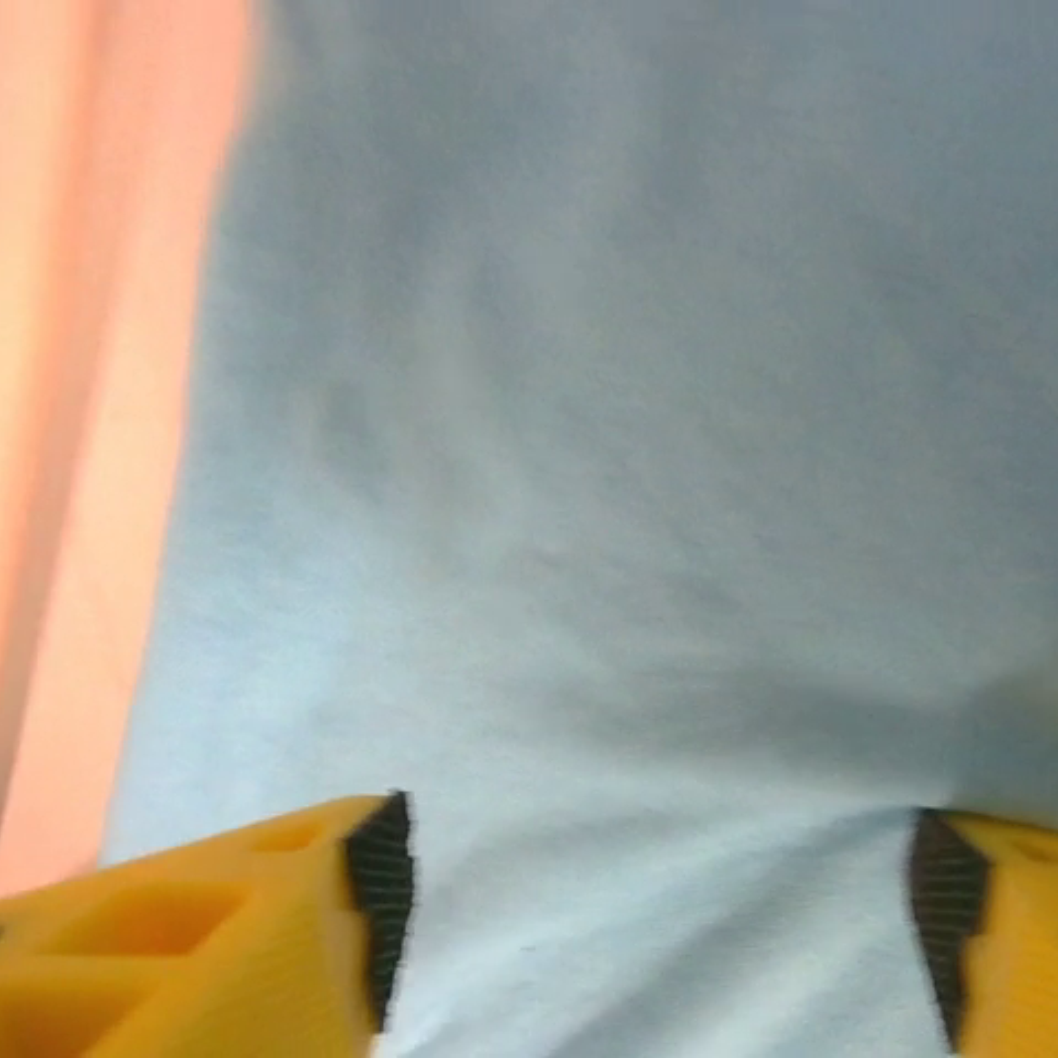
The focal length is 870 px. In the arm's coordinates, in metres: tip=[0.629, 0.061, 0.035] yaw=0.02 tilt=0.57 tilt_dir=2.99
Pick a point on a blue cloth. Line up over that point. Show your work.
Blue cloth: at (761, 428)
Going straight down, the gripper lands at: (737, 763)
Gap right in the image: about 0.002 m
Gap up in the image: about 0.042 m
Image right, in the arm's axes = (cos(yaw), sin(yaw)) = (cos(0.02), sin(0.02)) = (1.000, 0.020)
Image up, in the arm's axes = (-sin(yaw), cos(yaw)) = (-0.020, 1.000)
Move = gap right * image right + gap up * image up = 0.002 * (1.000, 0.020) + 0.042 * (-0.020, 1.000) = (0.001, 0.042) m
New position = tip + move = (0.629, 0.061) + (0.001, 0.042) = (0.630, 0.103) m
Distance to move = sqrt(0.001^2 + 0.042^2) = 0.042 m
Already lined up (within 0.02 m)? 0.042 >= 0.02, so no
